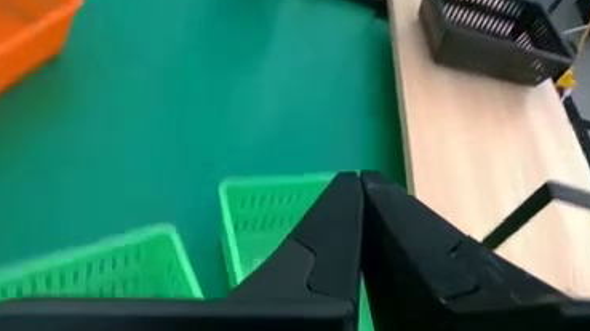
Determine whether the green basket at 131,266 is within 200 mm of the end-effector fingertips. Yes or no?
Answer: No
